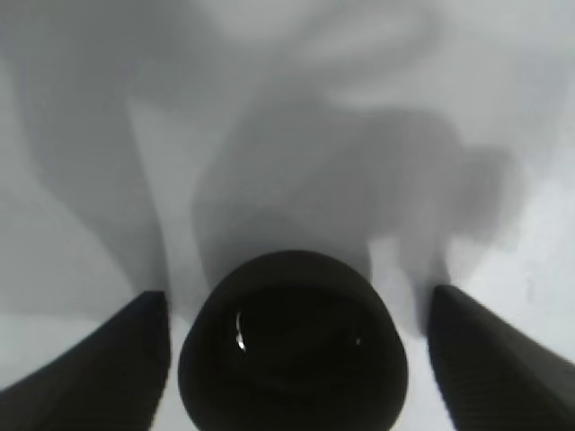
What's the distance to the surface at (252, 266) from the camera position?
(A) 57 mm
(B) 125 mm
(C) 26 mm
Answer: B
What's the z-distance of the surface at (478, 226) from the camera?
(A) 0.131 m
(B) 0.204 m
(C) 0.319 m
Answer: A
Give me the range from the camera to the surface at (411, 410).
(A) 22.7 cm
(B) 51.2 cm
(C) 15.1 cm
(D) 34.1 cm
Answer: C
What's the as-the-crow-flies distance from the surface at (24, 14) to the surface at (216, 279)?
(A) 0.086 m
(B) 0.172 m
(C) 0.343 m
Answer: A
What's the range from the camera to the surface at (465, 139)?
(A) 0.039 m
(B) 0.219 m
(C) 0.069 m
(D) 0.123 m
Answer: D
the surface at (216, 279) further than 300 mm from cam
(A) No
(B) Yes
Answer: A
